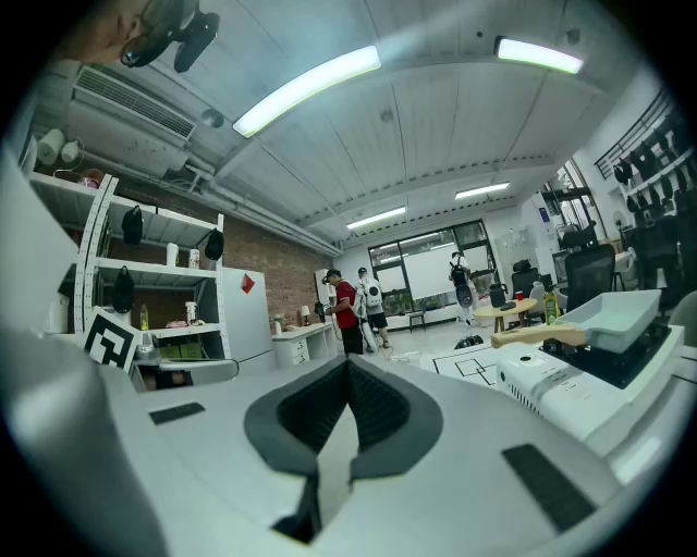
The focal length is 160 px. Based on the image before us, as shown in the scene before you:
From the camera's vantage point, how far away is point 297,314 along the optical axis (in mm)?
2828

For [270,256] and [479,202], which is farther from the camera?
[479,202]

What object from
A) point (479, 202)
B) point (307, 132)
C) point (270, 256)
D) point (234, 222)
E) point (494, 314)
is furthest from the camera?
point (479, 202)

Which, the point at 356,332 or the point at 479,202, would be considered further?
the point at 479,202

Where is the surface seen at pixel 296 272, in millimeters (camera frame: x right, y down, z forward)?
(-966, -125, 3088)

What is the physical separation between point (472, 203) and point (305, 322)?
468.5cm

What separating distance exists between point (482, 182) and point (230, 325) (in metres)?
4.439

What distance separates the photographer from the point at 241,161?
1.334 meters

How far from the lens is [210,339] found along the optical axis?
114.9 cm

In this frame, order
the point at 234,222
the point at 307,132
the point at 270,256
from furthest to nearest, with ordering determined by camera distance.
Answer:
the point at 270,256
the point at 234,222
the point at 307,132

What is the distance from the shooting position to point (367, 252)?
14.385ft

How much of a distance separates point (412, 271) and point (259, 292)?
3625 mm

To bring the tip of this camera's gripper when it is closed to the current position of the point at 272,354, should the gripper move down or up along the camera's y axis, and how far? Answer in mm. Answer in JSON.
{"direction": "down", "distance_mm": 692}

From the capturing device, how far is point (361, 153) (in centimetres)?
181.2

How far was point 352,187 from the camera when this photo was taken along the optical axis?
2.465 m

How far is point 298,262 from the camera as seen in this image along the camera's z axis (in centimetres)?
321.5

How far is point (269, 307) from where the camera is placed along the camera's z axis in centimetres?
230.1

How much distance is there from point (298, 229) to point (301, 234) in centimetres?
18.5

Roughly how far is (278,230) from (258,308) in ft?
5.333

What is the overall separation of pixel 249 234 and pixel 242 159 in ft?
3.771

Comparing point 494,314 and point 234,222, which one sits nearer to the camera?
point 494,314

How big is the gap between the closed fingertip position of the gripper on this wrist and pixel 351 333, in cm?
191.6

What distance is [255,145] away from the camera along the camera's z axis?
1.204 m

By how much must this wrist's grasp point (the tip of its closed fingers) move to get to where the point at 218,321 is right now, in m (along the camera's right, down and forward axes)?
(-1.016, 0.285, 0.988)

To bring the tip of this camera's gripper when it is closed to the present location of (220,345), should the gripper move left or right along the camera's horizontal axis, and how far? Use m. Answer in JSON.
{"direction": "left", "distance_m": 1.000}

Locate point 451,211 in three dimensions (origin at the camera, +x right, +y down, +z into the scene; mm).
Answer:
(2657, -1720, 3610)

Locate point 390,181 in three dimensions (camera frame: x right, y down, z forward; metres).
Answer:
(0.710, -1.604, 2.414)
